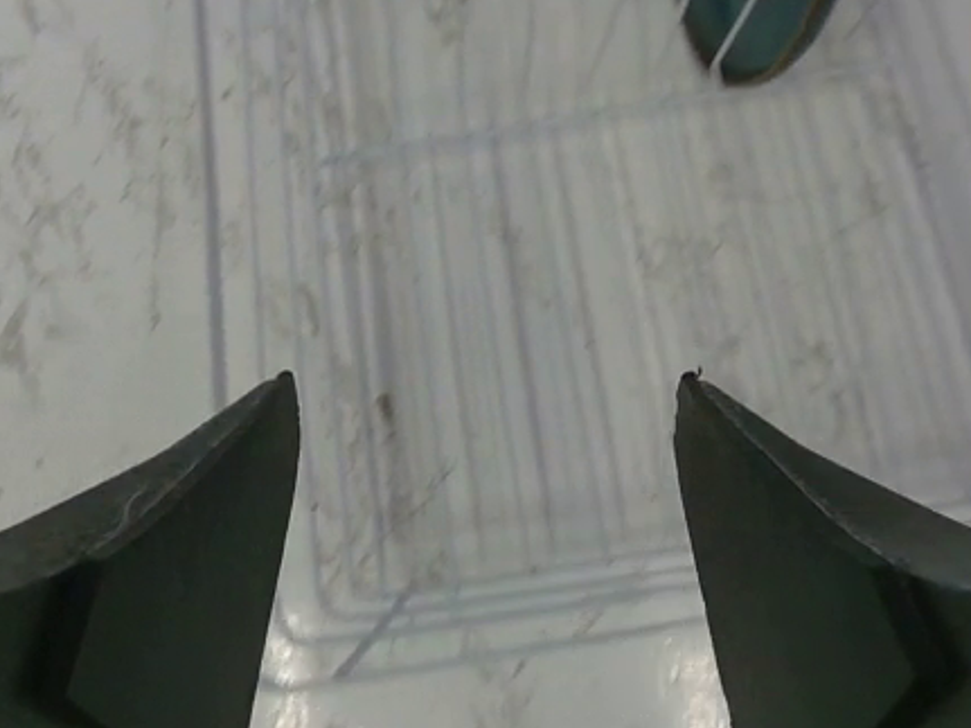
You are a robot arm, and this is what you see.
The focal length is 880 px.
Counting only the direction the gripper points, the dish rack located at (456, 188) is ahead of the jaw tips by 226 mm.
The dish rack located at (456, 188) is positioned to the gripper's left.
